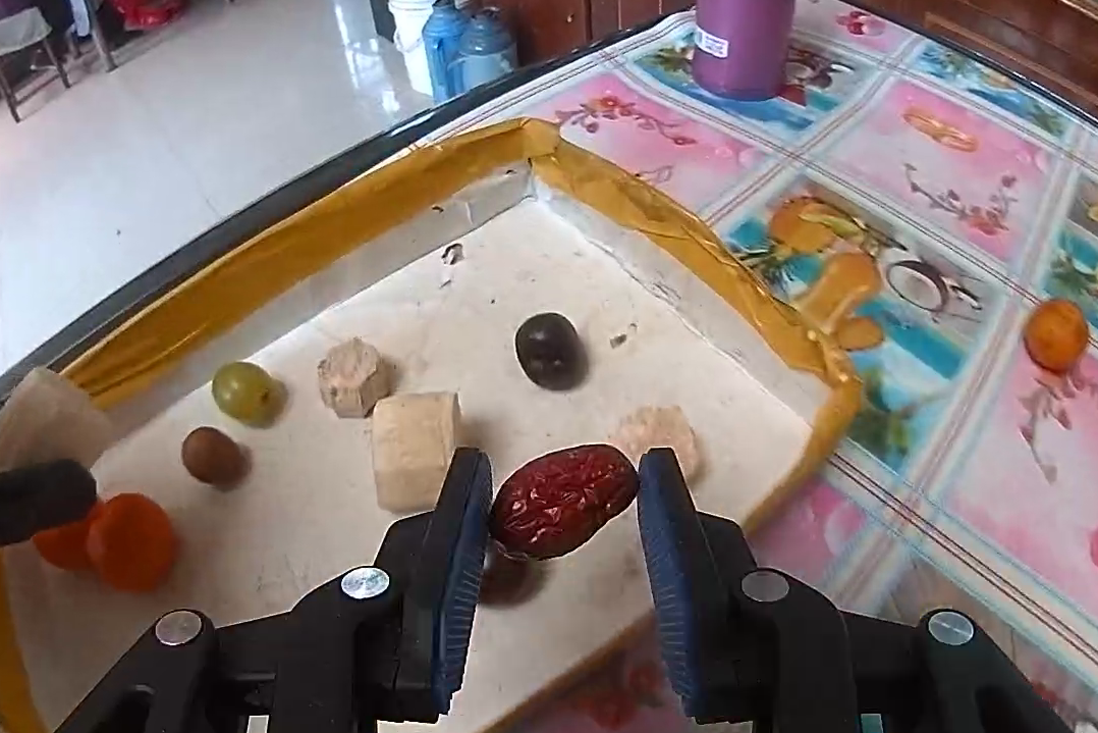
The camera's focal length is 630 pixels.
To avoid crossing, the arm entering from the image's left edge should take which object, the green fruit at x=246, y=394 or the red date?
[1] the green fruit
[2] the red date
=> [1]
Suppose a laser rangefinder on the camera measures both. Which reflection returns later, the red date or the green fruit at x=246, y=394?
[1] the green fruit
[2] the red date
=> [1]
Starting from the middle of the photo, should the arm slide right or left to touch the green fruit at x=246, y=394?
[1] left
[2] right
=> [1]
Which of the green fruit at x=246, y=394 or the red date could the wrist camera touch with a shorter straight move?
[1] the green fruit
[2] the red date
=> [2]
